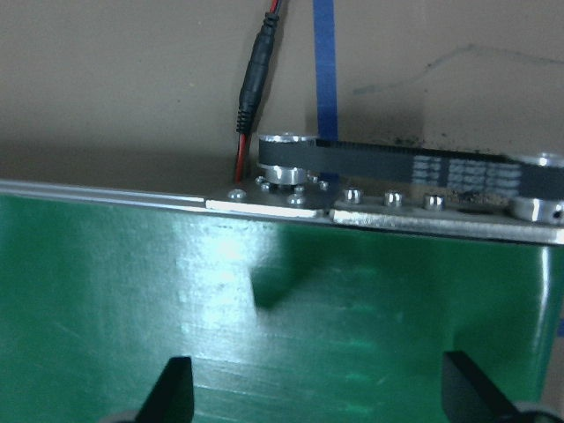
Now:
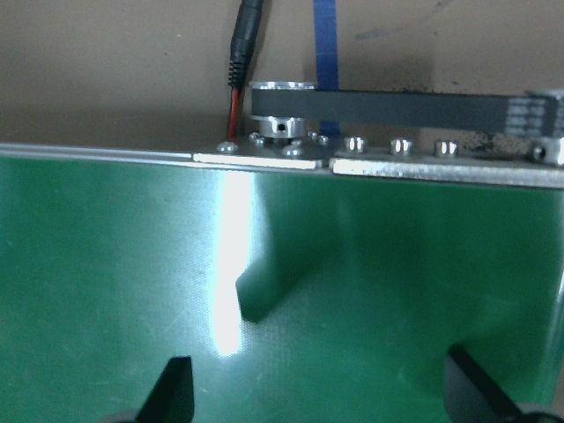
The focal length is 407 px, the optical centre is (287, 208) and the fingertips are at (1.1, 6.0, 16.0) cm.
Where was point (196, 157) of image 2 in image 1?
[208, 203]
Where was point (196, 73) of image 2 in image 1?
[206, 119]
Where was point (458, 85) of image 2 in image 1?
[447, 136]
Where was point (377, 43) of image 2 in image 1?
[373, 98]
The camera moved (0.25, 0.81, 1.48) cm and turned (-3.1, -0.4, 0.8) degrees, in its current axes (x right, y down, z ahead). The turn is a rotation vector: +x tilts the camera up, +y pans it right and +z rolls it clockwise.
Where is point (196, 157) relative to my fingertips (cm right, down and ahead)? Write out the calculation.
In image 1: (208, 203)
Lens distortion: small
Corrected for the turn = (208, 203) rotated by (3.1, 0.4, -0.8) degrees = (211, 182)
Disparity in y = 182 - 157 = 25 px
Pixels from centre = 182 - 208 = -26 px
Depth = (focal length * move down - pixels from centre * move ahead) / disparity = (407 * 0.81 - (-26) * 1.48) / 25 = (329.67 - (-38.48)) / 25 = 368.15 / 25 = 14.7 cm
Right of the camera = (x - centre x) * depth / focal length = (196 - 287) * 14.7 / 407 = -3.3 cm
Down from the camera = (y - centre y) * depth / focal length = (157 - 208) * 14.7 / 407 = -1.8 cm
From the fingertips = (right, down, depth) - fingertips = (-3.3, -1.8, 14.7) - (1.1, 6.0, 16.0) = (-4.4, -7.8, -1.3) cm
Would the fingertips close on that exact spot? no
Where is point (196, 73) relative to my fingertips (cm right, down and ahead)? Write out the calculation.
In image 1: (206, 119)
Lens distortion: small
Corrected for the turn = (206, 119) rotated by (3.1, 0.4, -0.8) degrees = (206, 97)
Disparity in y = 97 - 73 = 24 px
Pixels from centre = 97 - 208 = -111 px
Depth = (focal length * move down - pixels from centre * move ahead) / disparity = (407 * 0.81 - (-111) * 1.48) / 24 = (329.67 - (-164.28)) / 24 = 493.95 / 24 = 20.6 cm
Right of the camera = (x - centre x) * depth / focal length = (196 - 287) * 20.6 / 407 = -4.6 cm
Down from the camera = (y - centre y) * depth / focal length = (73 - 208) * 20.6 / 407 = -6.8 cm
From the fingertips = (right, down, depth) - fingertips = (-4.6, -6.8, 20.6) - (1.1, 6.0, 16.0) = (-5.7, -12.8, 4.6) cm
Would the fingertips close on that exact spot? no
